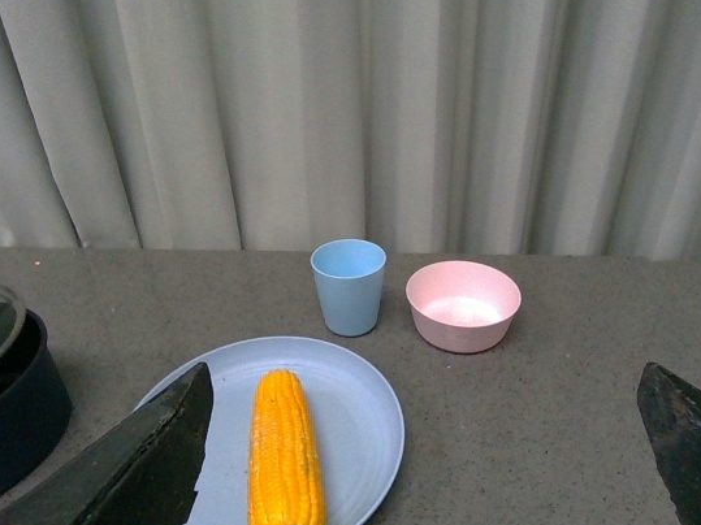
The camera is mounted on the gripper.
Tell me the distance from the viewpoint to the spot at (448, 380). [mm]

The camera is 495 millimetres from the spot at (448, 380).

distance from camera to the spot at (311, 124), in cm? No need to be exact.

62 centimetres.

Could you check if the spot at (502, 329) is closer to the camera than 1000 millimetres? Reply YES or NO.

YES

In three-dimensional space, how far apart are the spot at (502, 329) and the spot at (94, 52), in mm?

Close to 566 millimetres.

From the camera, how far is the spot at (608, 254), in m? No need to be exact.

It's about 0.72 metres away.

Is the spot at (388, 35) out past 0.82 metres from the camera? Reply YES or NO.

NO

